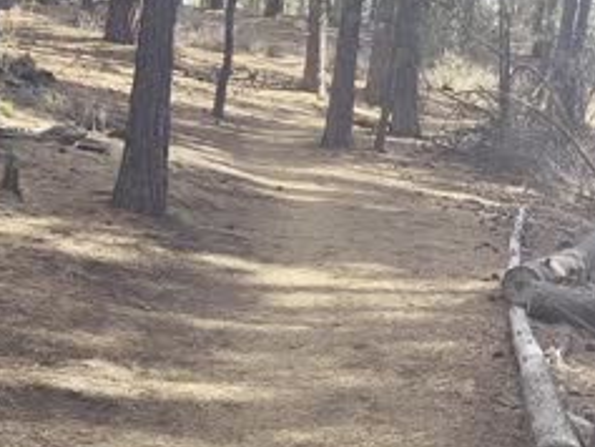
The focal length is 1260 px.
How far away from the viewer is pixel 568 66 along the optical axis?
1815 centimetres

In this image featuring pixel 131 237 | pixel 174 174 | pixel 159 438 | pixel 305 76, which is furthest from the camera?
pixel 305 76

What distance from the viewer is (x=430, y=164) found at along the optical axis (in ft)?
58.5

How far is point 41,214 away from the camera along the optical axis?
10.8 metres

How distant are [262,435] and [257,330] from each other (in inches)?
82.0

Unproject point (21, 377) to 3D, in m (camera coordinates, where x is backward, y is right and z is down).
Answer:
(-7.46, -1.56, 0.88)

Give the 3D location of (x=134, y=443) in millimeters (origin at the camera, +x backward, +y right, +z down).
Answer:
(-6886, -857, 1164)

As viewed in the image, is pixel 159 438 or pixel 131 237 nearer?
pixel 159 438

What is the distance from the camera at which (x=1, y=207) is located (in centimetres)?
1072

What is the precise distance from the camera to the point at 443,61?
25432 mm

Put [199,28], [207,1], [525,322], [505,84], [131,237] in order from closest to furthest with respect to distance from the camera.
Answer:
[525,322] < [131,237] < [505,84] < [199,28] < [207,1]

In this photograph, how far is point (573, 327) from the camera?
31.1ft

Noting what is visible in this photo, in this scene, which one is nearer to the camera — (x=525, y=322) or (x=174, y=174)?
(x=525, y=322)

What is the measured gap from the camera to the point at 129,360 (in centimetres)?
818

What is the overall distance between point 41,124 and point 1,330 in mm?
6914

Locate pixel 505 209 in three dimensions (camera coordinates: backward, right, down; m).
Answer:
(-14.53, 2.42, -0.16)

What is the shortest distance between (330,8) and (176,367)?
15.4 metres

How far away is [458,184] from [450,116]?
6.47 meters

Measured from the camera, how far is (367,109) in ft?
78.0

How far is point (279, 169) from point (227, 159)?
27.0 inches

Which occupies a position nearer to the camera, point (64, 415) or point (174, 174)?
point (64, 415)

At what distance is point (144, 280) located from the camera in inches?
390

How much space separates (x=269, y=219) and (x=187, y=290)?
3226mm
